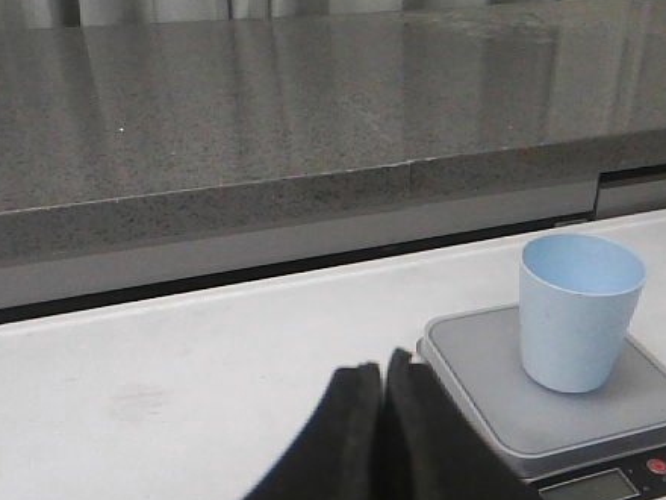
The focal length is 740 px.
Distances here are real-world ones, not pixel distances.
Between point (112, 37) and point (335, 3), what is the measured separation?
15.05 inches

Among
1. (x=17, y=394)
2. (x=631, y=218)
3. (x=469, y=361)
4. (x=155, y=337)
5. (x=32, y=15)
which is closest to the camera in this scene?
(x=469, y=361)

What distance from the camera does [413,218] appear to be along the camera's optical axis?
694mm

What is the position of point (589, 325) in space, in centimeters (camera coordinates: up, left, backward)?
(-4.4, -15.1, -43.0)

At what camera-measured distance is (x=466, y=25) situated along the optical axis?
3.733 ft

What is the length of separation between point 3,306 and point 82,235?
89mm

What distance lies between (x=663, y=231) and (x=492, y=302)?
9.16 inches

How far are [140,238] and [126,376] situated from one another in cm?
11.8

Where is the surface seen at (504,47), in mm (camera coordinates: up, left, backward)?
(278, -236, -1007)

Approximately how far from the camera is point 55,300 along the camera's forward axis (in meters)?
0.629

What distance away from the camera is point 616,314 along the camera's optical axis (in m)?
0.428

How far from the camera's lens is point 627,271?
45.4 cm

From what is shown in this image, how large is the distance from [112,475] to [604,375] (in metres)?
0.313

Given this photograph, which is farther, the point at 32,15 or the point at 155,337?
the point at 32,15

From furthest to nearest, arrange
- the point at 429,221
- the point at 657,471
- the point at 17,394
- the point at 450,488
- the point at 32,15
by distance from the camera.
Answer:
the point at 32,15 → the point at 429,221 → the point at 17,394 → the point at 657,471 → the point at 450,488

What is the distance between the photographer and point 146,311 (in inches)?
24.67

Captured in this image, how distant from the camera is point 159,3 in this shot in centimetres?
112.2

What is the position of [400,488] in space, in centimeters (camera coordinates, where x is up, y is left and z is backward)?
(-3.0, -0.9, -9.5)

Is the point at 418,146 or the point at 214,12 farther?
the point at 214,12

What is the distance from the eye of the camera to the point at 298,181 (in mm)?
630

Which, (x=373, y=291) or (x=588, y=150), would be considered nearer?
(x=373, y=291)

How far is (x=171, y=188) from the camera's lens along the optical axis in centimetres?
61.1

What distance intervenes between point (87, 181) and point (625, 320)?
0.431 m
